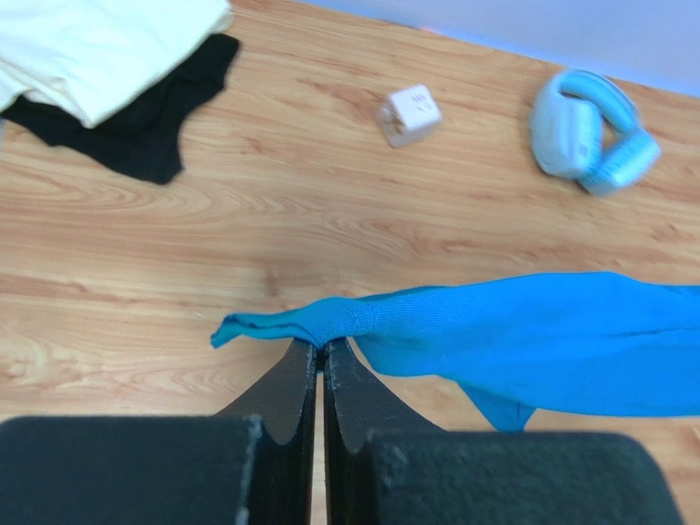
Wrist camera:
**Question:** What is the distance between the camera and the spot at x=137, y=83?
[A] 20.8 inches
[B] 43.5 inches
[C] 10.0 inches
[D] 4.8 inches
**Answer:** A

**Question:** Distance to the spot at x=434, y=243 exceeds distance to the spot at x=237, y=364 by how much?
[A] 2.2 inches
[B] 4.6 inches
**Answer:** B

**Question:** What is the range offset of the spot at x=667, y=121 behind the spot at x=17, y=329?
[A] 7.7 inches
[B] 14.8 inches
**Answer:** B

